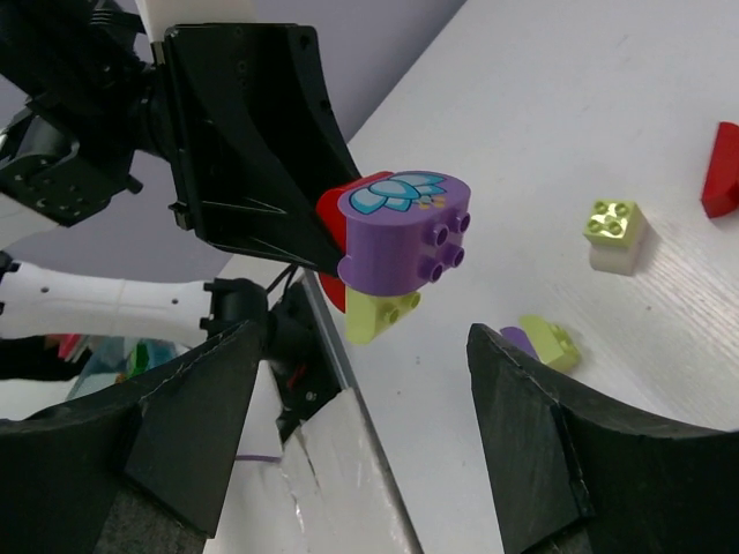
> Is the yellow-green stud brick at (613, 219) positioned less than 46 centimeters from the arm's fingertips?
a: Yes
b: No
a
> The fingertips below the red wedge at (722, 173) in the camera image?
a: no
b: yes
b
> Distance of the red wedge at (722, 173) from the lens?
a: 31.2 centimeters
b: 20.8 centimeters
a
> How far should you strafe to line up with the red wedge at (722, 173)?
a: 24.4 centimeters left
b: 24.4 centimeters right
b
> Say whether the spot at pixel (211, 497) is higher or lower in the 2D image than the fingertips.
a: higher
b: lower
b
